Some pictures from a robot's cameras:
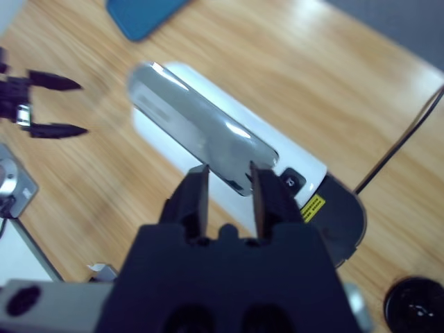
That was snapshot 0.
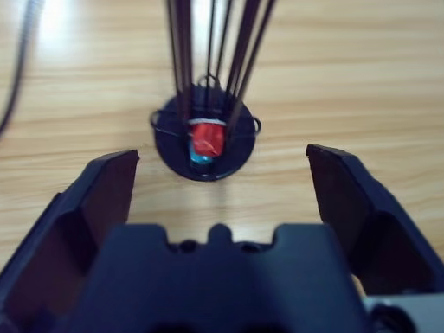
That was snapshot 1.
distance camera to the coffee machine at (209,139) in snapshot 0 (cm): 18.7
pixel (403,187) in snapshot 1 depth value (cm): 29.7
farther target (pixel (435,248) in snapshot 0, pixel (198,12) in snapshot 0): pixel (198,12) in snapshot 0
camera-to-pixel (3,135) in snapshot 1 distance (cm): 25.9
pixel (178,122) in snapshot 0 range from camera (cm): 19.4
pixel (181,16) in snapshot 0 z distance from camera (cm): 45.9
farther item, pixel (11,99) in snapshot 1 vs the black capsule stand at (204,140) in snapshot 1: pixel (11,99) in snapshot 1
